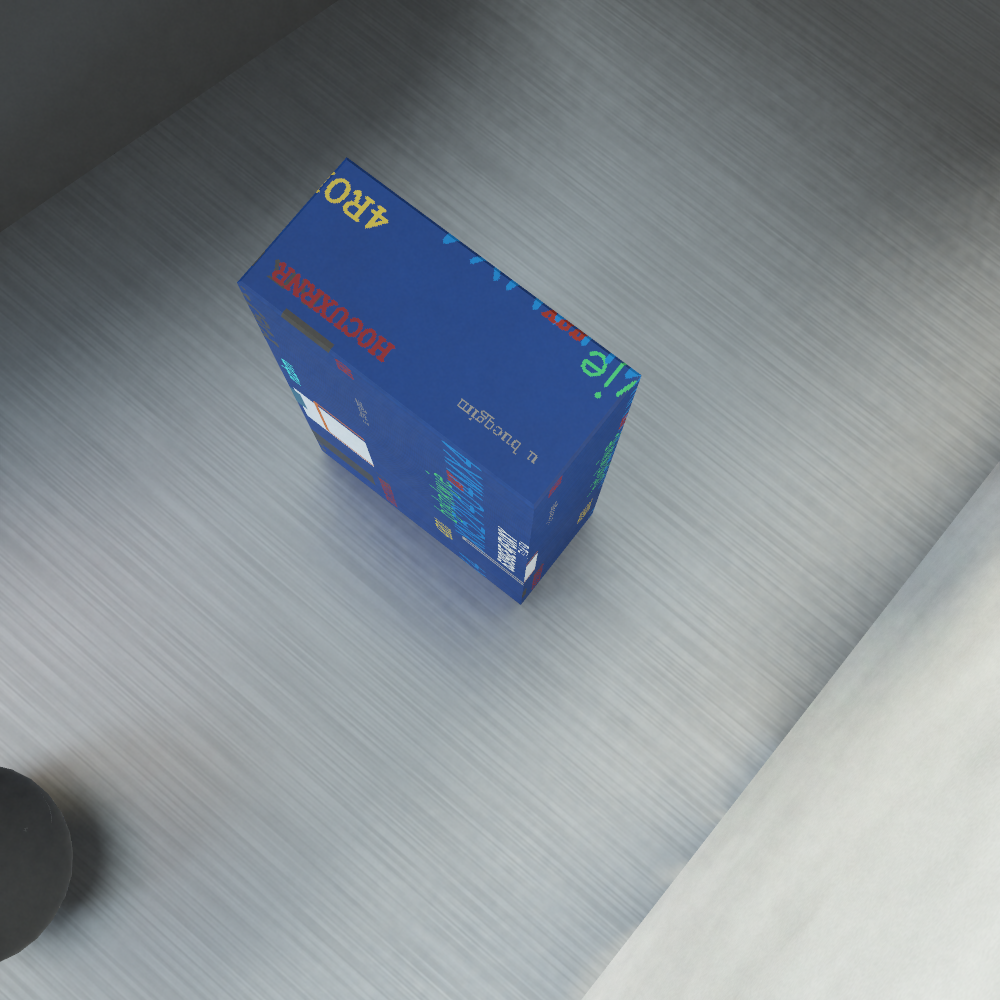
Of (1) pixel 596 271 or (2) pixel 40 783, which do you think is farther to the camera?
(1) pixel 596 271

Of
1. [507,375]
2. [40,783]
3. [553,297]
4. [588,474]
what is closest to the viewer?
[507,375]

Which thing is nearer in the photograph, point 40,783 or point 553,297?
point 40,783

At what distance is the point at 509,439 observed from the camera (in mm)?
298

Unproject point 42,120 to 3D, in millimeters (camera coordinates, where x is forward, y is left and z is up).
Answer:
(438, 148, 123)

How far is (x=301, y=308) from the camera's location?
0.304m

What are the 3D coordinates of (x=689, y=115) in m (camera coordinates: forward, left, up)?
(0.485, -0.068, 0.137)

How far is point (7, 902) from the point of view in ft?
1.244

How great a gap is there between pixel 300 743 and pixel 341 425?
0.117 metres

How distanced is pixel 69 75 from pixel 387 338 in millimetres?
194

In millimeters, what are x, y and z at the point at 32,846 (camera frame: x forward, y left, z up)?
(386, 133, -99)

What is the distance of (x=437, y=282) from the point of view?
1.002 ft

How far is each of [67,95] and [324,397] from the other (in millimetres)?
158

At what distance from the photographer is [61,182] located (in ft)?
1.554

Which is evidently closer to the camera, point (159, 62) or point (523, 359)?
point (523, 359)

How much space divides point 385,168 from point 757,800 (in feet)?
0.819

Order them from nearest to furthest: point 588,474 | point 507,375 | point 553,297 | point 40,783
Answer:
point 507,375 → point 588,474 → point 40,783 → point 553,297

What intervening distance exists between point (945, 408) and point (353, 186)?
24.3 centimetres

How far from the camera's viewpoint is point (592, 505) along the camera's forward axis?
0.429 meters

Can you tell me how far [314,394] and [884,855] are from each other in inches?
7.63

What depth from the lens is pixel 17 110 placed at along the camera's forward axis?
1.397 feet

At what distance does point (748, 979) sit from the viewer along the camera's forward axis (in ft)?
0.873

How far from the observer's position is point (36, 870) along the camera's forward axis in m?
0.386
